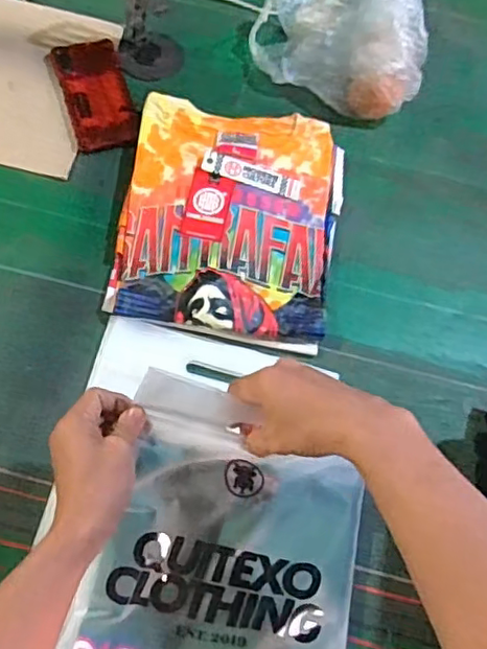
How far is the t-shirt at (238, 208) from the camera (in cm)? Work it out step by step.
Endpoints: (291, 115), (248, 343)
True size ≈ 25.9 cm
Apparent size = sqrt((291 - 248)^2 + (343 - 115)^2) = 232 px
Focal length ≈ 630 px
Distance = focal length * true size / apparent size = 630 * 25.9 / 232 = 70.3 cm
